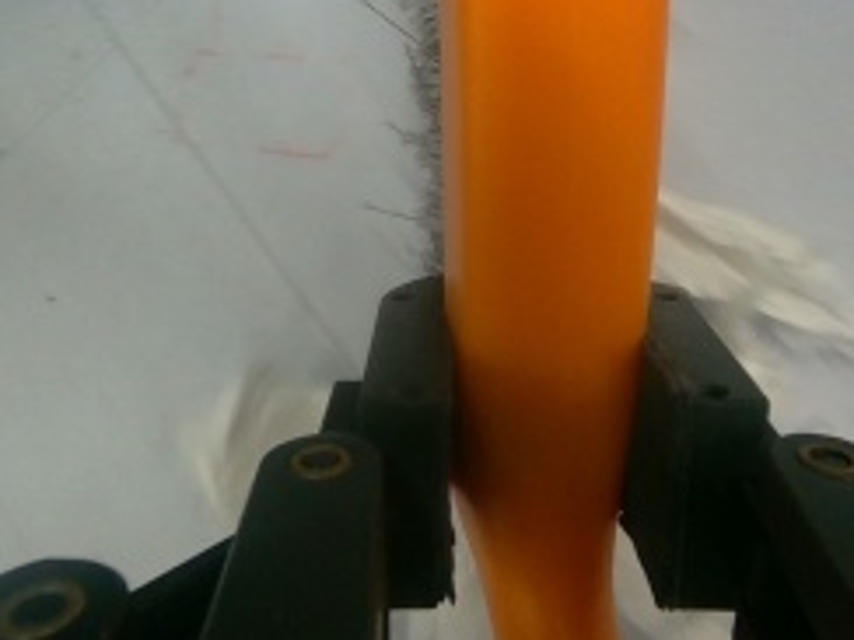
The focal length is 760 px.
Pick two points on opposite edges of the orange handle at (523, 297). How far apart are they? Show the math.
True span ≈ 2.2 cm
Opposite edges: (449, 297), (645, 297)
Span in pixels = 645 - 449 = 196 px
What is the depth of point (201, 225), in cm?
17.6
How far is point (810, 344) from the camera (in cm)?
13.7
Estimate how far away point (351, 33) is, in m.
0.171
